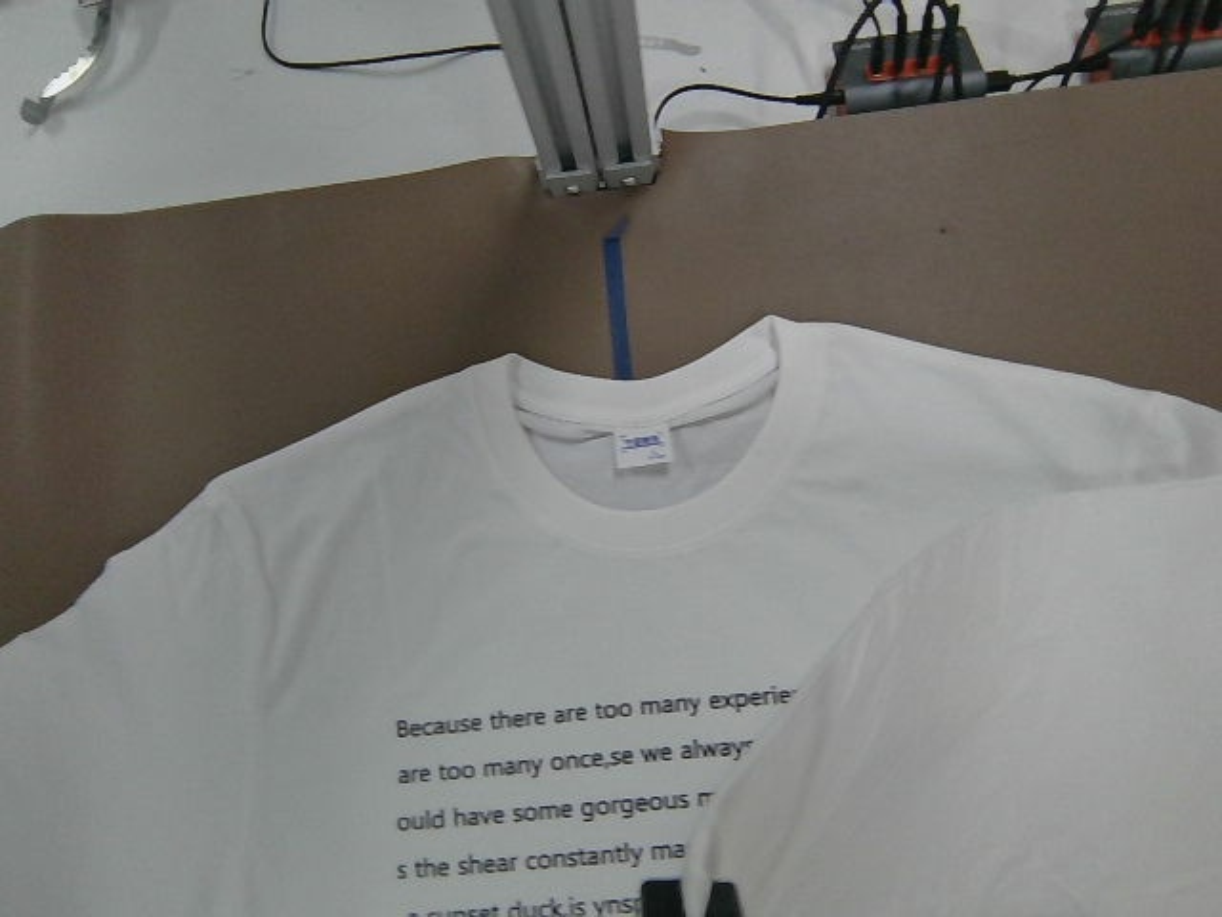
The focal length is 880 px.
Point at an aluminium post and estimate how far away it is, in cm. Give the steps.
Position in the image: (573, 94)
Opposite edges: (520, 100), (644, 80)
Span in pixels = √((644 − 520)² + (100 − 80)²) = 126 px
True span ≈ 6.1 cm
Depth = focal length × true span ÷ span in pixels = 880 × 6.1 ÷ 126 = 42.6 cm
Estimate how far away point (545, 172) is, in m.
0.50
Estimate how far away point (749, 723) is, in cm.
44.3
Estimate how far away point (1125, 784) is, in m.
0.40
